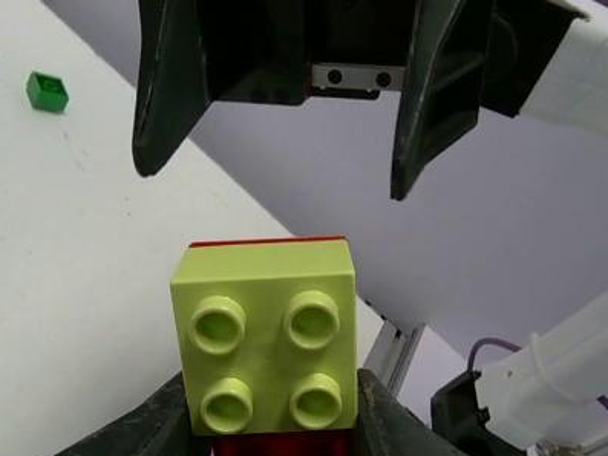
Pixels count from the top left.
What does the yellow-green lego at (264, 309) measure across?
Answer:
approximately 3.1 cm
